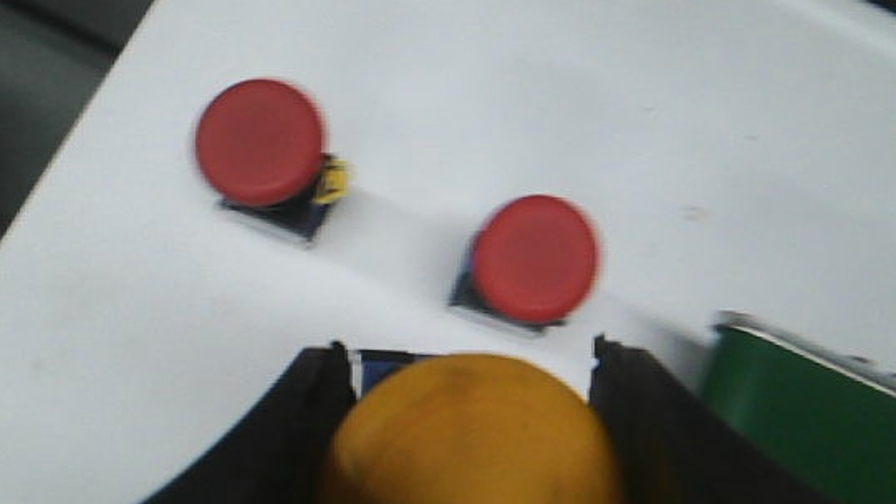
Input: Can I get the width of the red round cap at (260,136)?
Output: Roughly 3.6 centimetres
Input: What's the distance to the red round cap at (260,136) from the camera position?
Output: Roughly 23.8 centimetres
